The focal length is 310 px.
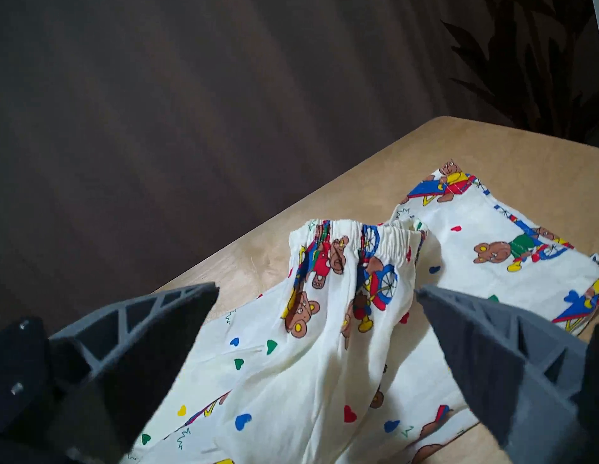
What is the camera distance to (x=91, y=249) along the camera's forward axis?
91.9 cm

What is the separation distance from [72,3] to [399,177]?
906 millimetres

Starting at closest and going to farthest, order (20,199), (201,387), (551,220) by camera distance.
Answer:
(551,220)
(201,387)
(20,199)

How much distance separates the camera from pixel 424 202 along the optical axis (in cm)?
27.2

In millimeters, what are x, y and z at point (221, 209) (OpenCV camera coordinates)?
(-244, -68, 961)

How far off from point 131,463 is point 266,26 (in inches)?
35.97

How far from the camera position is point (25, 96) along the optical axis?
68.5 centimetres

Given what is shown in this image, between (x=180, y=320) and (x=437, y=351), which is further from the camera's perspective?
(x=437, y=351)

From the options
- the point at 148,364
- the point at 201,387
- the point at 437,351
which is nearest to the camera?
the point at 148,364

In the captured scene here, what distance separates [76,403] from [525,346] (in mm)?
100

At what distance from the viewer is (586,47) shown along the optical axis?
0.604 m

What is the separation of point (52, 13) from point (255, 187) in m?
0.732

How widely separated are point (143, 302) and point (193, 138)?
850 mm

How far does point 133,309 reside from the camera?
0.083 metres

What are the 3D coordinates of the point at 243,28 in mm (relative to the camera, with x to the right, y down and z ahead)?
(-154, -538, 749)

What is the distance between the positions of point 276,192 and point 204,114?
316mm

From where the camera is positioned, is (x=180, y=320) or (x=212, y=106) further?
(x=212, y=106)

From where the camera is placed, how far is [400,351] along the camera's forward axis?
0.653 feet

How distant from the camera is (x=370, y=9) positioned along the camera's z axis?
0.792 m

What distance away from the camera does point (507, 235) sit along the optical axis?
0.714ft

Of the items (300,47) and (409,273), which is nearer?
(409,273)

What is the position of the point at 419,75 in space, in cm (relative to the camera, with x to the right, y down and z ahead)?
(39.0, -50.3, 91.2)

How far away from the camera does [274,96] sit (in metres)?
0.844
